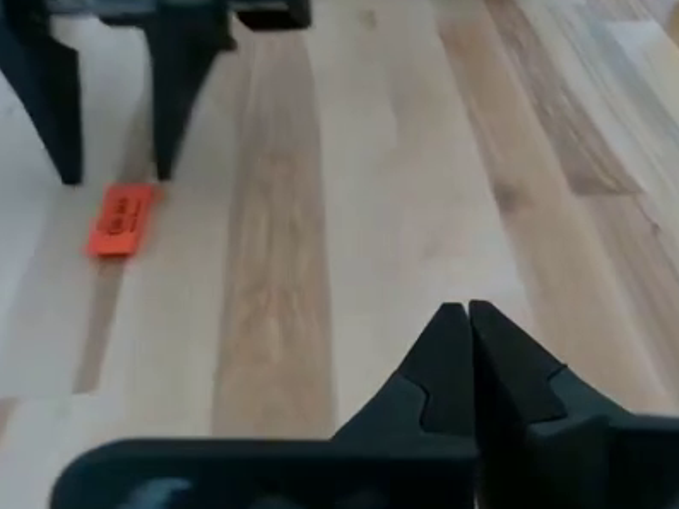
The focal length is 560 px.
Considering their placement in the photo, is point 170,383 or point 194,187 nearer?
point 170,383

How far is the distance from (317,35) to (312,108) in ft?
0.29

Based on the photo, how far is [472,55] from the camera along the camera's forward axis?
14.63 inches

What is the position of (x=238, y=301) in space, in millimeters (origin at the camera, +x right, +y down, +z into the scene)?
(-43, 20, 248)

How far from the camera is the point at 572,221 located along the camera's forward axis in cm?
27.2

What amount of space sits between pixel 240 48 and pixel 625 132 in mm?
256

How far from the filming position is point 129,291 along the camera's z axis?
0.833 feet

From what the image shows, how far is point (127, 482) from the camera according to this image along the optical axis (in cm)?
3.6

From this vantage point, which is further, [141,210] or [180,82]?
[141,210]

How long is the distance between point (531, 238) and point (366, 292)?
0.09 meters

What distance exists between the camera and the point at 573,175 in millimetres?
293

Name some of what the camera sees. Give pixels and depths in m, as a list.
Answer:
- eraser [120, 221]: 0.273 m

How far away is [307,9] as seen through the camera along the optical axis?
0.813 ft

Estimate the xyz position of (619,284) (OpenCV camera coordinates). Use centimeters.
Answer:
(13.1, 1.4, 24.6)

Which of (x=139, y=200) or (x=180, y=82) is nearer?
(x=180, y=82)

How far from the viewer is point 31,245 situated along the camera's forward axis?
273 mm

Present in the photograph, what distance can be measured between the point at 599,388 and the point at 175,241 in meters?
0.20

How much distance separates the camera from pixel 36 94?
0.842ft
